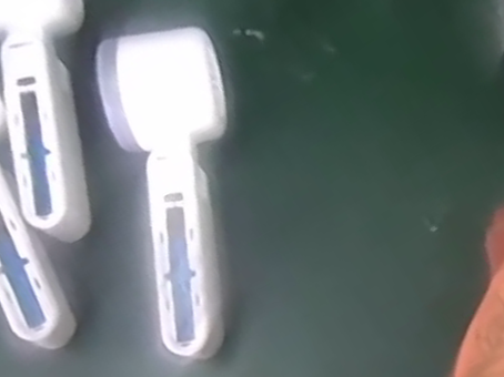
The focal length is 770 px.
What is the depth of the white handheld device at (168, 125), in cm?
38.8
